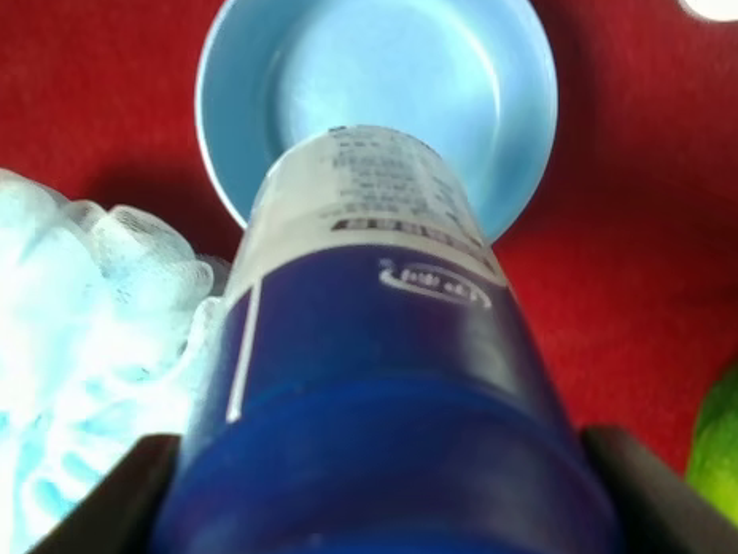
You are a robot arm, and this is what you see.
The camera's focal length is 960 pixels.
> how far away is the surface at (283, 492) from the camera in this shot
A: 3.9 centimeters B: 7.9 centimeters C: 31.8 centimeters D: 15.8 centimeters
B: 7.9 centimeters
> what is distance of the surface at (174, 96) to the camera
A: 22.7 centimeters B: 35.4 centimeters C: 86.1 centimeters D: 55.2 centimeters
B: 35.4 centimeters
> What's the distance to the surface at (73, 287) from the camera position?
A: 13.1 centimeters B: 27.5 centimeters C: 3.0 centimeters D: 6.2 centimeters
B: 27.5 centimeters
